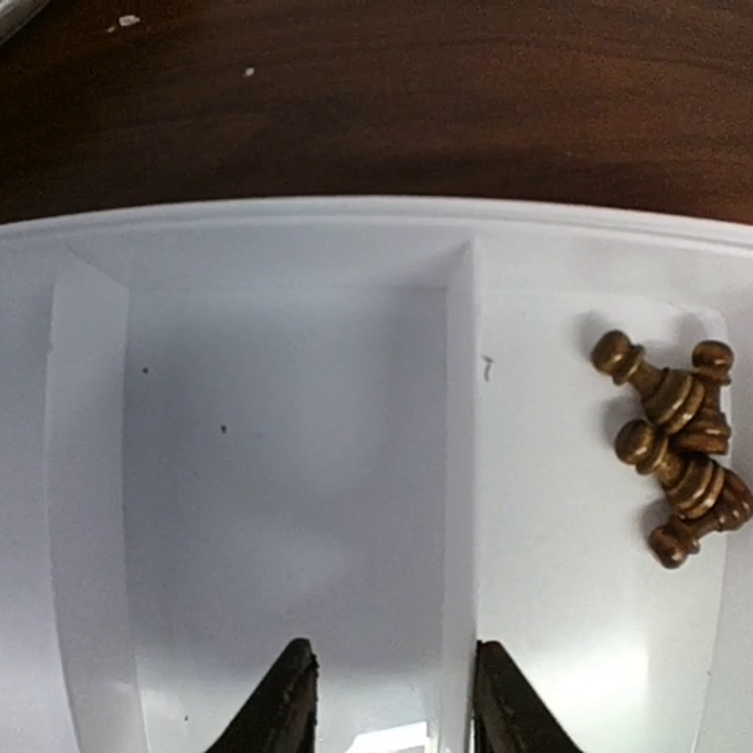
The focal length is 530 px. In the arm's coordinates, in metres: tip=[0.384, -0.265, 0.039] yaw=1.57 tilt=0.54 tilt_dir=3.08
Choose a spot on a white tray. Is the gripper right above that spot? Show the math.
White tray: at (190, 438)
Where the gripper would land: (392, 629)
Error right in the picture ≈ -0.048 m
Error up in the picture ≈ 0.044 m
Picture right, in the arm's axes = (cos(yaw), sin(yaw)) = (cos(1.57), sin(1.57)) = (0.001, 1.000)
Picture up, in the arm's axes = (-sin(yaw), cos(yaw)) = (-1.000, 0.001)
Move = error right × picture right + error up × picture up = -0.048 × (0.001, 1.000) + 0.044 × (-1.000, 0.001) = (-0.044, -0.048) m
Goal = tip + move = (0.384, -0.265) + (-0.044, -0.048) = (0.340, -0.313) m
Length of the move = √((-0.044)² + (-0.048)²) = 0.065 m
Lined up (within 0.02 m)? 0.065 ≥ 0.02, so no
